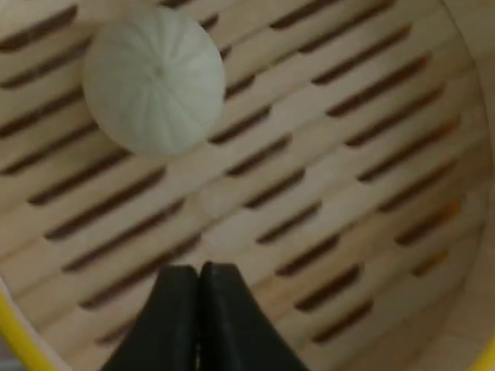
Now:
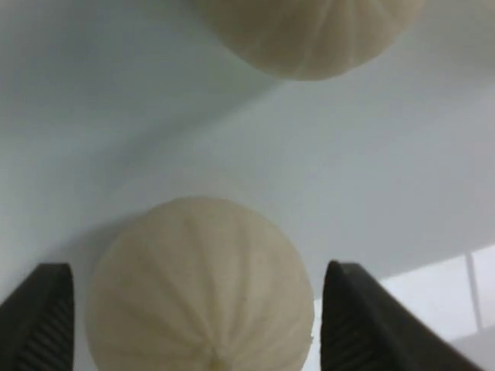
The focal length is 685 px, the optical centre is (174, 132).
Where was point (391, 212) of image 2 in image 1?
out of view
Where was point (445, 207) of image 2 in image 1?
out of view
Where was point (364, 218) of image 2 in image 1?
out of view
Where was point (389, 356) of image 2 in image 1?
on the gripper
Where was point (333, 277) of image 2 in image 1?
on the gripper
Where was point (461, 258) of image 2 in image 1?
out of view
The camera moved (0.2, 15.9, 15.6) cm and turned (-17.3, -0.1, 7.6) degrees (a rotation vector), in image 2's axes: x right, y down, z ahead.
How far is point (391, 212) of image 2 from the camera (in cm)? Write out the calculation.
Same point in image 1: out of view, so can't triangulate
Depth: about 17.7 cm
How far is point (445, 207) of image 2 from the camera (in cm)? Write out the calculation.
Same point in image 1: out of view, so can't triangulate
Depth: about 18.0 cm
